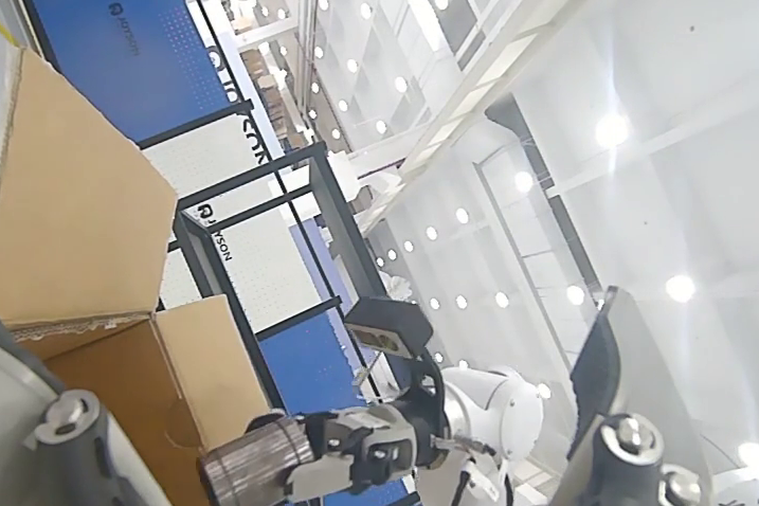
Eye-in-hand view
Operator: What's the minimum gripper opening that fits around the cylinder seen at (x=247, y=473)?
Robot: 0.050m
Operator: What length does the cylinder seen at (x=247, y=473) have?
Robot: 0.072m
